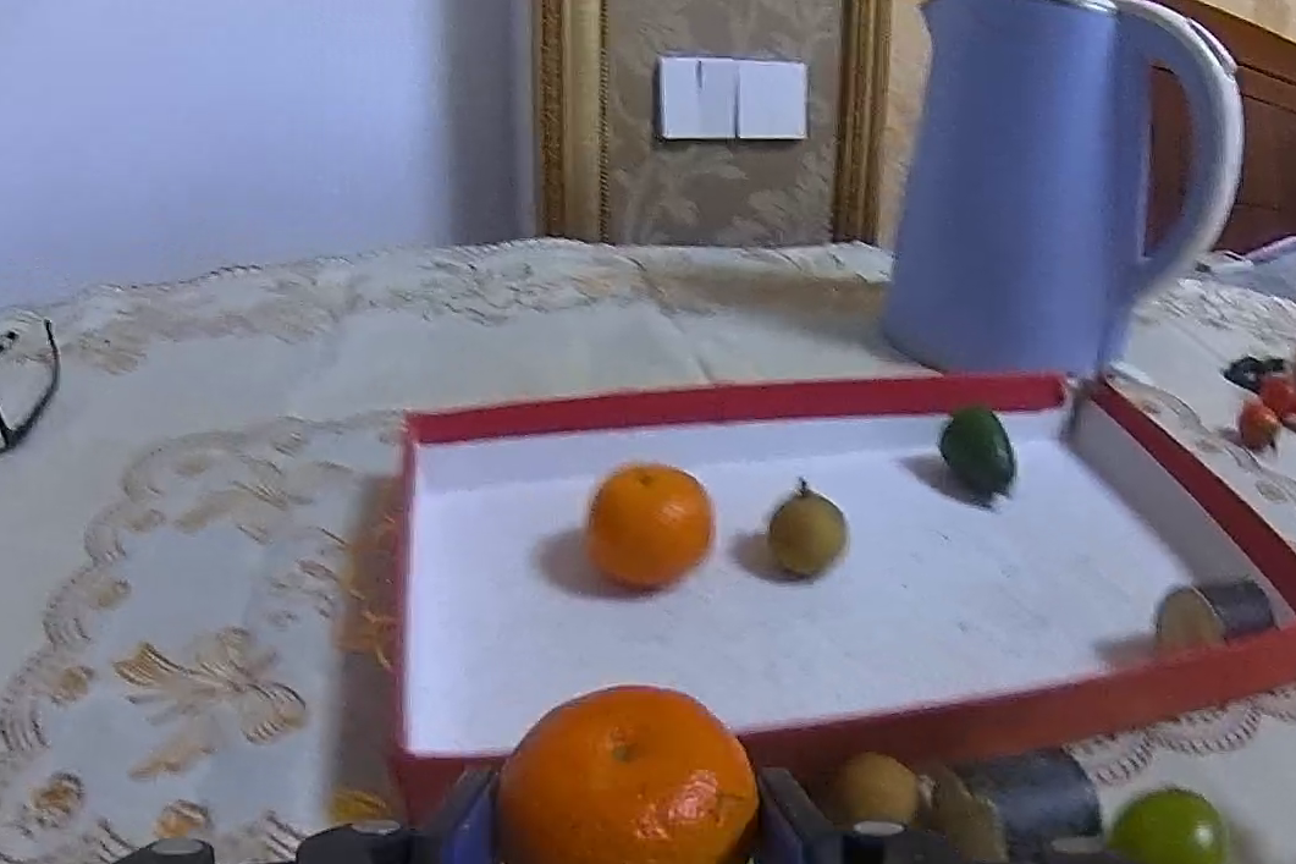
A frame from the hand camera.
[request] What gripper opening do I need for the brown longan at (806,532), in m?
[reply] Side to side, the width of the brown longan at (806,532) is about 0.027 m.
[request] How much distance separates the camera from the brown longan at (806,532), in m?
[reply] The brown longan at (806,532) has a depth from the camera of 0.311 m.
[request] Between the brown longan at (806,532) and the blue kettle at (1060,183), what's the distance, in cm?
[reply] distance from the brown longan at (806,532) to the blue kettle at (1060,183) is roughly 27.7 cm
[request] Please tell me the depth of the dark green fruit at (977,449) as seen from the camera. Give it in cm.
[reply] From where the picture was taken, the dark green fruit at (977,449) is about 36.1 cm away.
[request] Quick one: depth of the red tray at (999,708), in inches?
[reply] From the viewpoint of this photo, the red tray at (999,708) is 8.9 in away.
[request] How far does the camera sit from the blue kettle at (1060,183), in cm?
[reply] The distance from the camera to the blue kettle at (1060,183) is 41.7 cm.
